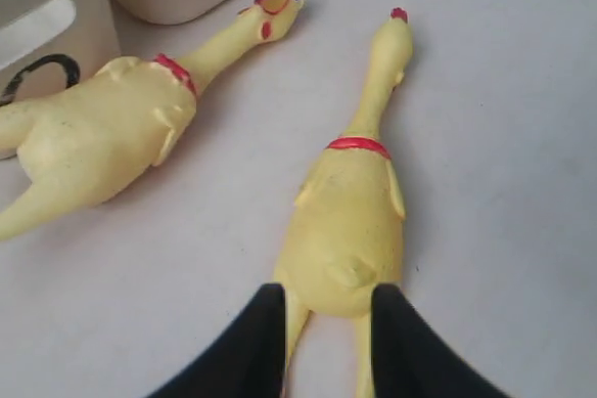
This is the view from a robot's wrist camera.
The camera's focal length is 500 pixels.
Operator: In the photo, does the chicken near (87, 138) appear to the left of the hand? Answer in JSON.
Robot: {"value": true}
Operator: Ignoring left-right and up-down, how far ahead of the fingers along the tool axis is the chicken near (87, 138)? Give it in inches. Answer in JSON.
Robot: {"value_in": 8.5}
